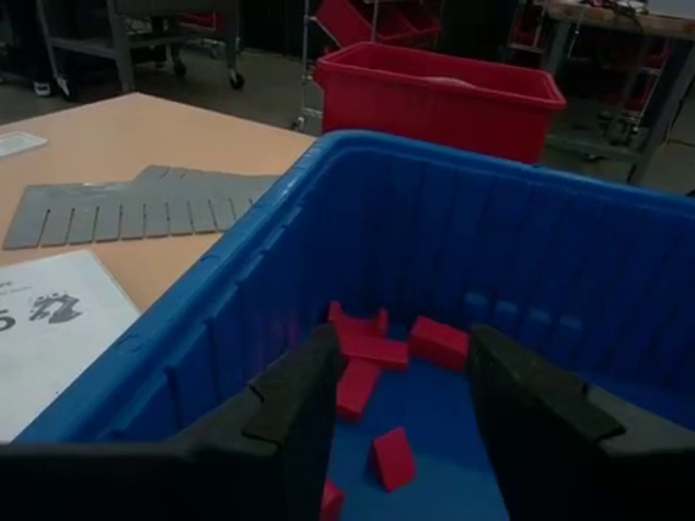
the surface at (592, 42) observed depth ... 10.7 ft
the surface at (543, 397) camera range ... 0.2 ft
the surface at (97, 71) z distance from camera ... 11.5 ft
point-to-point distance the surface at (97, 71)–the surface at (555, 337) ... 13.1 ft
